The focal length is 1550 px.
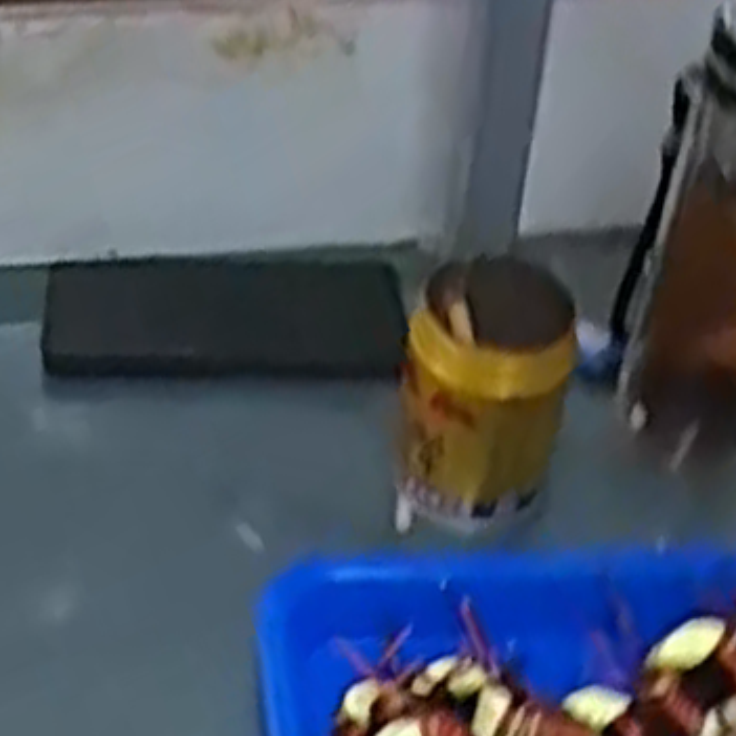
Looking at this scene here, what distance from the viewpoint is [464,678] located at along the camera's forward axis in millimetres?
514

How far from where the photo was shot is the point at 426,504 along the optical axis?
0.631 m

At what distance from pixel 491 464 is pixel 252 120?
9.23 inches

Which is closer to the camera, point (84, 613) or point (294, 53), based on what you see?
point (84, 613)

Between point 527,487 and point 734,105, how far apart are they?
167 millimetres

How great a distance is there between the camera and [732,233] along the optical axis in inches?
23.81

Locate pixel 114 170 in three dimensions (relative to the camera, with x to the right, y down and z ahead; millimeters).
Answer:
(-123, -96, 755)

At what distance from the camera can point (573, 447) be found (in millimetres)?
755

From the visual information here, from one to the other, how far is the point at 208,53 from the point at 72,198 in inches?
3.81

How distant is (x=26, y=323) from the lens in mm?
716

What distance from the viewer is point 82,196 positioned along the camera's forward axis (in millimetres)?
755

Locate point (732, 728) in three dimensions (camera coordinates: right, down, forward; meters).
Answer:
(0.121, 0.120, 0.521)

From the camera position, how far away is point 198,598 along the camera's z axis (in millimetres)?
609

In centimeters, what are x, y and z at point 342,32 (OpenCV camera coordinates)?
(-1.2, -15.3, 73.0)

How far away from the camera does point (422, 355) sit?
60.8 cm

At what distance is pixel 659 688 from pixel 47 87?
0.395 m

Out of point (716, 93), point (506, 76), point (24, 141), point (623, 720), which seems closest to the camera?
point (623, 720)

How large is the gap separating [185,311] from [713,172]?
25.3cm

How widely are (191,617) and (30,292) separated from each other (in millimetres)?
217

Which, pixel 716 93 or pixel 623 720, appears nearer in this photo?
pixel 623 720

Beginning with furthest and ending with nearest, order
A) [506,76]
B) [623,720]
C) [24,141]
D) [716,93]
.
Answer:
[24,141]
[506,76]
[716,93]
[623,720]

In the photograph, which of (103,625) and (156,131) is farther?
(156,131)

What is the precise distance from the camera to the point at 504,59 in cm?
65.2
